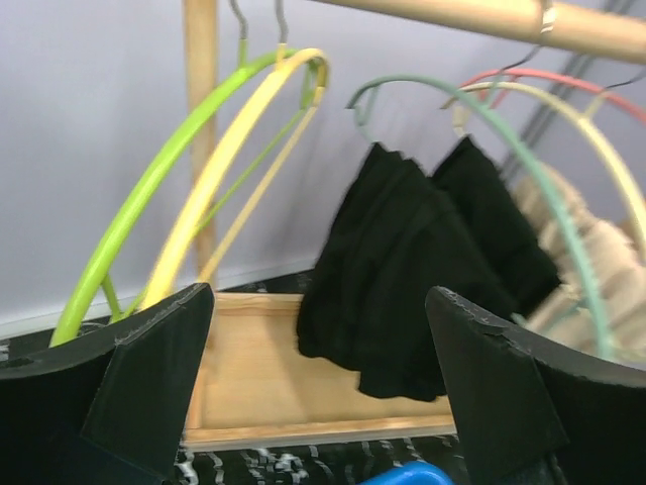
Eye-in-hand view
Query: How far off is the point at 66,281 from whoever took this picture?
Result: 61.6 centimetres
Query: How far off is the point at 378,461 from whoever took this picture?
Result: 59.0 centimetres
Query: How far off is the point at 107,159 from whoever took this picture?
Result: 49.6 centimetres
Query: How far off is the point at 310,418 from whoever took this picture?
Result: 60.8 centimetres
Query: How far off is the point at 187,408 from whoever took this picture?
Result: 12.4 centimetres
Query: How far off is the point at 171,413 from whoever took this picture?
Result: 11.1 centimetres
